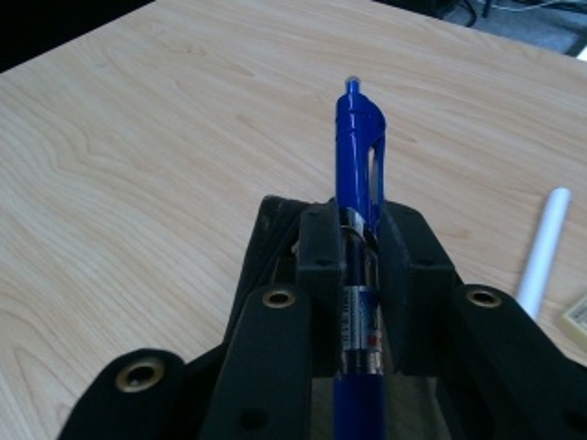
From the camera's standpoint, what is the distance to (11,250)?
0.28m

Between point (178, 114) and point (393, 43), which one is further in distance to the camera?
point (393, 43)

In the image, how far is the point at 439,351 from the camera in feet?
0.25

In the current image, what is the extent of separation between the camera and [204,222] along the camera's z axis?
11.07 inches

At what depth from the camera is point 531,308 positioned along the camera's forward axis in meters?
0.20

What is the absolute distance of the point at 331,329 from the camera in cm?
7.8

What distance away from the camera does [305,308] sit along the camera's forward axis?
0.229ft

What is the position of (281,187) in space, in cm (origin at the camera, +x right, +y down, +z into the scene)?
(-0.8, -2.4, 29.4)

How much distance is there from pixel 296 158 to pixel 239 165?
0.146ft

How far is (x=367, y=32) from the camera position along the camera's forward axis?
0.42 metres

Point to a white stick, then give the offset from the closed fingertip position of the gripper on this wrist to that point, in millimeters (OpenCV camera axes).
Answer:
(543, 250), offset (132, 11, 114)

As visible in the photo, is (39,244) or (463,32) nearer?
(39,244)

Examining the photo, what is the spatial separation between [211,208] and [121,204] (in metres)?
0.07

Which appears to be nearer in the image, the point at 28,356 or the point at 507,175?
the point at 28,356

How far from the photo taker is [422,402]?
7.58 inches

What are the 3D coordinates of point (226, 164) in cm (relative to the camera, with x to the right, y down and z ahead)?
(-5.2, -4.4, 31.6)

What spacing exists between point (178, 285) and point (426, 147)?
20.6 centimetres

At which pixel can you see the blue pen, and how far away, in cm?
[356,154], 11.3 cm

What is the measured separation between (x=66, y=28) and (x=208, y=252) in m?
0.44
